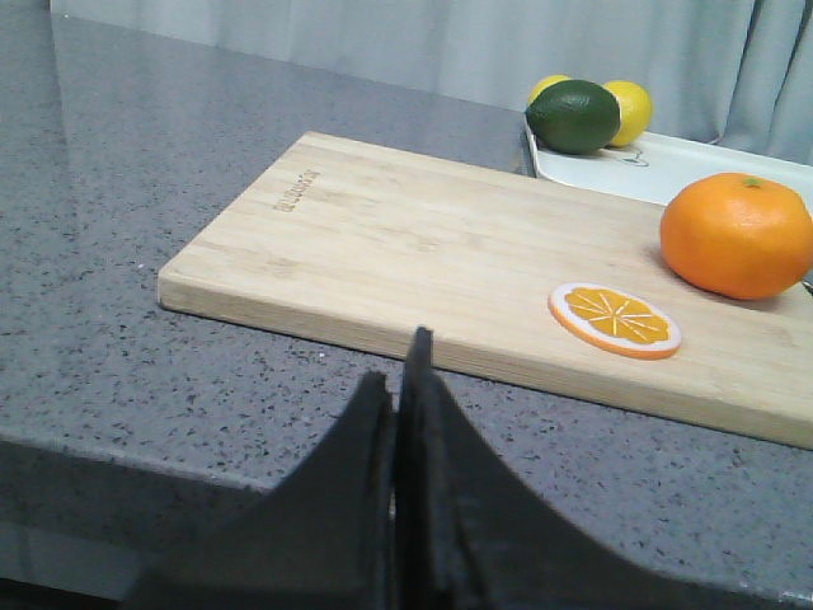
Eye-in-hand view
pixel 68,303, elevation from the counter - 0 centimetres
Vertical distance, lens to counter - 15 centimetres
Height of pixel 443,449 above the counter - 9 centimetres
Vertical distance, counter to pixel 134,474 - 0 centimetres
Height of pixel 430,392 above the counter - 8 centimetres
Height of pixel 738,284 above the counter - 3 centimetres
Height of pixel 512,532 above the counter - 9 centimetres
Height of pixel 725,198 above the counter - 6 centimetres
